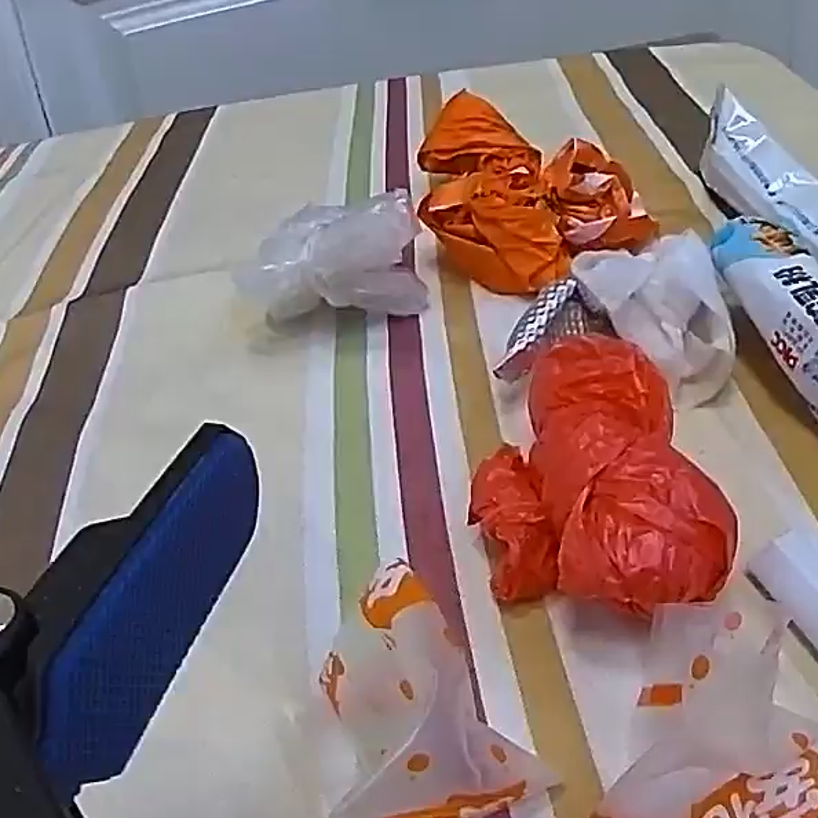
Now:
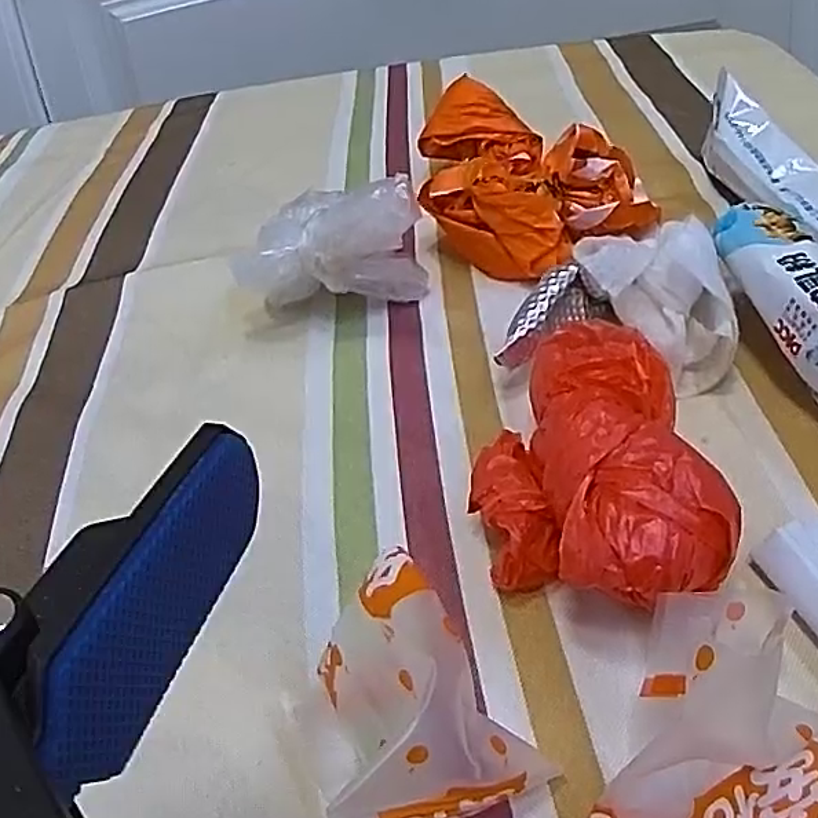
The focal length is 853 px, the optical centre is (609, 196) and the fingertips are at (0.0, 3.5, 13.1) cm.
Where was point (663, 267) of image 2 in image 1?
[661, 281]
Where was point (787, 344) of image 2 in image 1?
[783, 358]
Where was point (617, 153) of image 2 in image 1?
[615, 167]
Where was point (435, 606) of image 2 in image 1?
[436, 616]
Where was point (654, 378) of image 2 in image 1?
[652, 391]
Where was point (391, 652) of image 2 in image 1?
[392, 661]
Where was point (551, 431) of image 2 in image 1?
[549, 444]
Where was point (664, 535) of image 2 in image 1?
[661, 546]
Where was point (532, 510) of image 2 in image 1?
[531, 521]
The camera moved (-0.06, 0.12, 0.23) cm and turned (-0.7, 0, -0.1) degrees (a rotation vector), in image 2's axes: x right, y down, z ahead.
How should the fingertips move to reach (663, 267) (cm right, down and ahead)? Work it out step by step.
In image 1: (661, 281)
Lens distortion: small
With the camera's turn undone = (661, 281) rotated by (0.7, 0, 0.1) degrees = (661, 271)
Disparity in y = 271 - 267 = 4 px, too small to triangulate
Depth ≈ 25.3 cm
Right of the camera = (x - centre x) × depth / focal length = (663 - 609) × 25.3 / 853 = 1.6 cm
Down from the camera = (y - centre y) × depth / focal length = (267 - 196) × 25.3 / 853 = 2.1 cm
From the fingertips = (right, down, depth) - fingertips = (1.6, 2.1, 25.3) - (0.0, 3.5, 13.1) = (1.6, -1.4, 12.2) cm
Between the fingers? no
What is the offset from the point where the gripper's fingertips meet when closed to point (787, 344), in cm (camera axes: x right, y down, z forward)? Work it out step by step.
In image 1: (783, 358)
Lens distortion: small
With the camera's turn undone = (783, 358) rotated by (0.7, 0, 0.1) degrees = (782, 348)
Disparity in x = 782 - 787 = -5 px, too small to triangulate
Depth ≈ 23.8 cm
Right of the camera ≈ 5.1 cm
Down from the camera ≈ 4.2 cm
From the fingertips = (right, down, depth) - fingertips = (5.1, 4.2, 23.8) - (0.0, 3.5, 13.1) = (5.1, 0.7, 10.7) cm
Between the fingers? no
